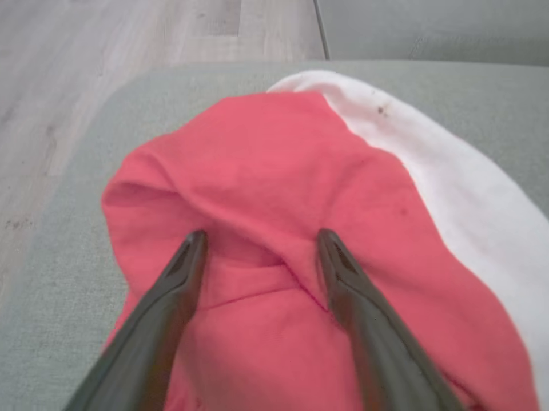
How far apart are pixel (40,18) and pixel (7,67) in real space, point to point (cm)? 33.0 cm.
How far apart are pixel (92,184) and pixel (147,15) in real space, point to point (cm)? 117.0 cm.
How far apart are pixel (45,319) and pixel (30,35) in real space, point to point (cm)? 135.4 cm.
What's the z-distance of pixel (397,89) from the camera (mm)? 259 mm.
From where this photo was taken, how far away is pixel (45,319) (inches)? 6.6 in.
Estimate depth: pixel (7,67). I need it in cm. 89.8 cm.
